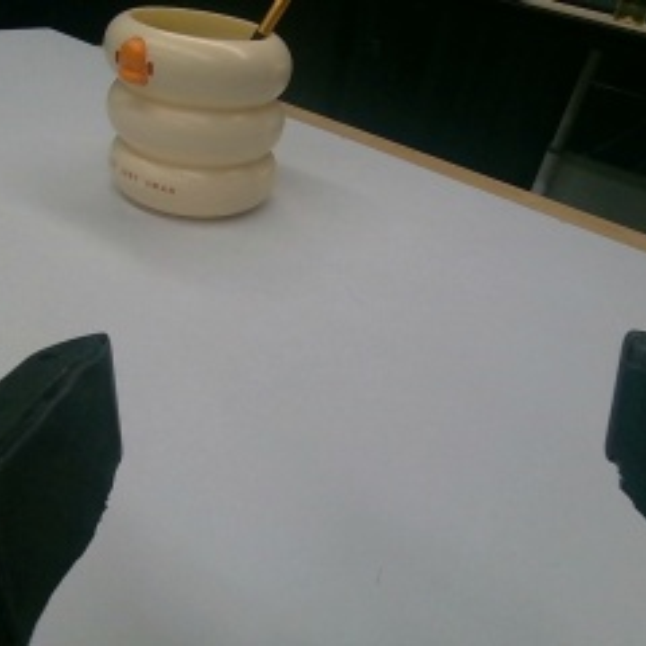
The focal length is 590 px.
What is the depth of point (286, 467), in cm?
20.7
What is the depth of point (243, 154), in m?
0.330
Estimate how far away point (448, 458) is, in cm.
22.3
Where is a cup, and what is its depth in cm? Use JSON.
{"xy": [195, 114], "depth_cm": 30.7}
